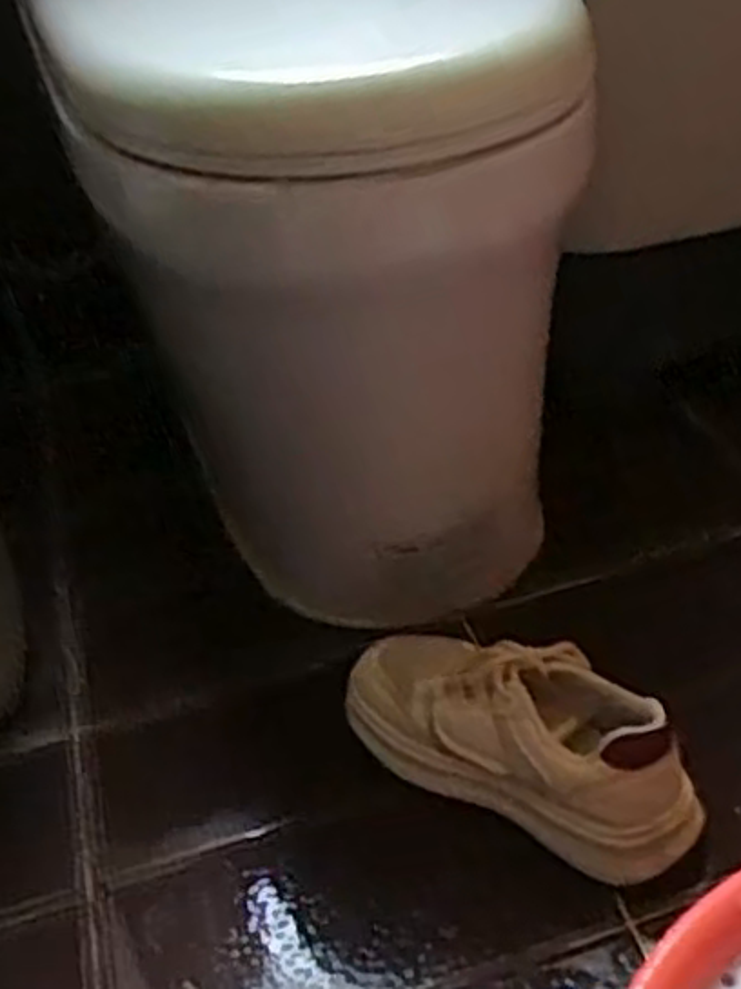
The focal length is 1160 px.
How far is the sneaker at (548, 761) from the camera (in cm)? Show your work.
Opposite edges: (364, 651), (704, 826)
Actual size across the line of sight ≈ 24.3 cm
Size in the image = √((704 - 364)² + (826 - 651)²) = 382 px
Distance from the camera = focal length × actual size / size in the image = 1160 × 24.3 / 382 = 73.8 cm
